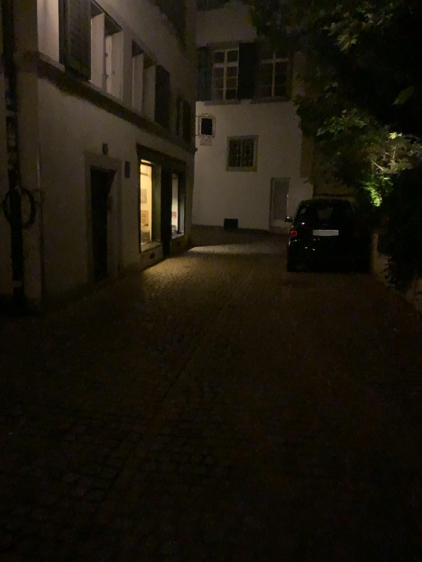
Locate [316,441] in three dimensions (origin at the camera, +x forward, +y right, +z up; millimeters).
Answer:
(2959, 671, -1050)

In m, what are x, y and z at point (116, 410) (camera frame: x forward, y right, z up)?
(3.34, -0.67, -0.97)

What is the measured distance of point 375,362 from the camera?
14.3 feet

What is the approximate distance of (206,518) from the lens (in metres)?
2.24

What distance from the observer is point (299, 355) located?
15.0 feet

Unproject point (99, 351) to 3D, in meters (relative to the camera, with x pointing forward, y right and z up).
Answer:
(4.53, -1.07, -0.74)

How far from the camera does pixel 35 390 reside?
11.7 feet

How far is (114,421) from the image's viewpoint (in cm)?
318

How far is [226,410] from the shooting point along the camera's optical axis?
339cm

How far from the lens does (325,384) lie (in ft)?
12.7

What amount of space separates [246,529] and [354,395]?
5.77 feet

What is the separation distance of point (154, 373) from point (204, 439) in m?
1.18

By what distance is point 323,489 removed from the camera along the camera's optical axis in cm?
247

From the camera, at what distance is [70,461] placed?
2.69 m
